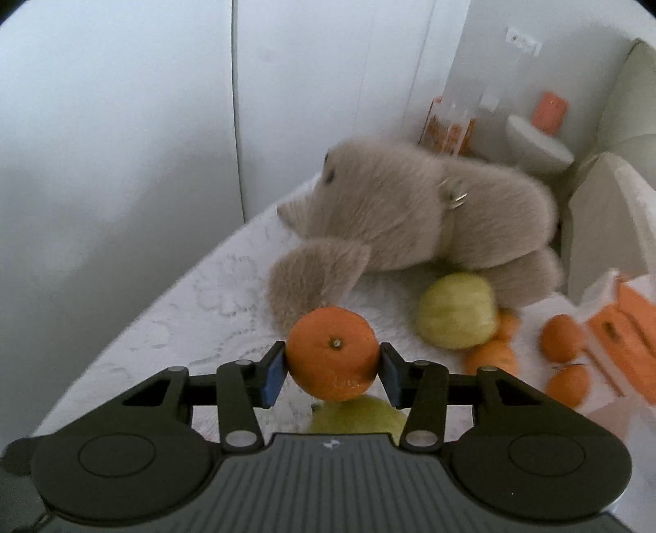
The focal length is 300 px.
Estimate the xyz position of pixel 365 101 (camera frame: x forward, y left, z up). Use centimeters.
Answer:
(76.0, -9.9, 49.6)

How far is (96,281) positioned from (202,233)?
0.234 m

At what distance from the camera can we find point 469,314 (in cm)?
19.2

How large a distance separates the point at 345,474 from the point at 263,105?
1.862ft

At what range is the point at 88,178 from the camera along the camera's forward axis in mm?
291

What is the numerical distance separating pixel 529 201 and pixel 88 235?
511mm

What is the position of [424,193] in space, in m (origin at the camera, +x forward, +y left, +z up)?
(0.187, -0.061, 0.054)

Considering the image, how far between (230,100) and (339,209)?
363 millimetres

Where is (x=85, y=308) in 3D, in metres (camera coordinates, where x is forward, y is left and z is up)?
(0.385, 0.407, -0.052)

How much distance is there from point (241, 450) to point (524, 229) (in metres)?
0.210

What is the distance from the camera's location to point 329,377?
108mm

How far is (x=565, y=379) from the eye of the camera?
187 millimetres

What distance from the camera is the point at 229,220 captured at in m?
0.612

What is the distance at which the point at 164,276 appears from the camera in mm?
528

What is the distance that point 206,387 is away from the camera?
0.269 ft

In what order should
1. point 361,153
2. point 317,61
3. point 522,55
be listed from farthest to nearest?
1. point 522,55
2. point 317,61
3. point 361,153

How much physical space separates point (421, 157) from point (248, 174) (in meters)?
0.459

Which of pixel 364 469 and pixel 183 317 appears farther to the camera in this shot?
pixel 183 317

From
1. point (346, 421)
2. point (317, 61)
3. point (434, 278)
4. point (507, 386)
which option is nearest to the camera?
point (507, 386)

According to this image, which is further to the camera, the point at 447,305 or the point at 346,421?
the point at 447,305

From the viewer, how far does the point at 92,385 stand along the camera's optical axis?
0.170 metres

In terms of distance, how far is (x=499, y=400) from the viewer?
2.57 inches

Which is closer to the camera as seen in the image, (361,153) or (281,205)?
(361,153)
